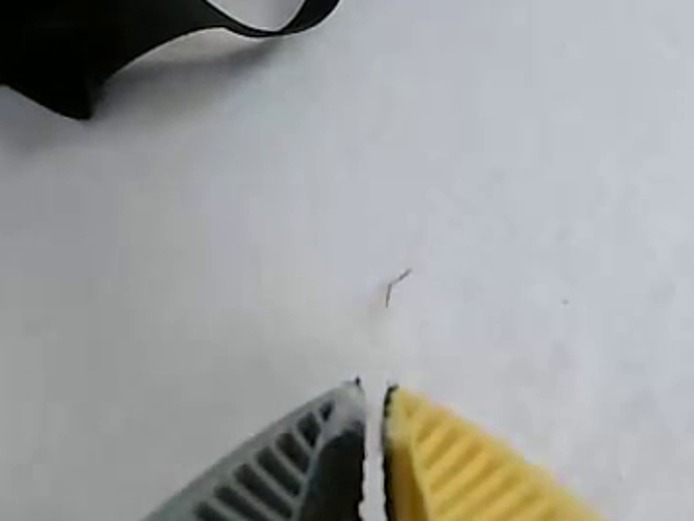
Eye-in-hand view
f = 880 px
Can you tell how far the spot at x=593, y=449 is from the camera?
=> 0.218 m
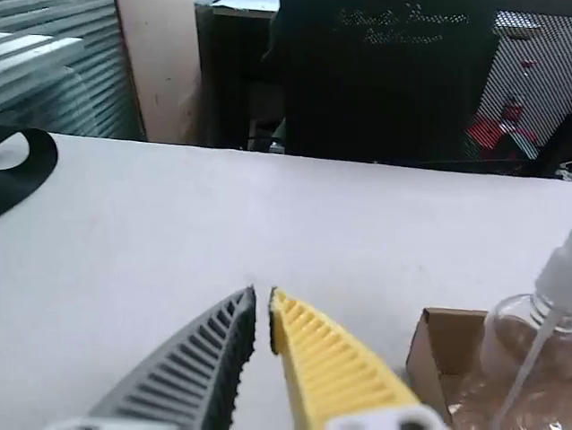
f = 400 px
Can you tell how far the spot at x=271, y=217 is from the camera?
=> 0.386 m
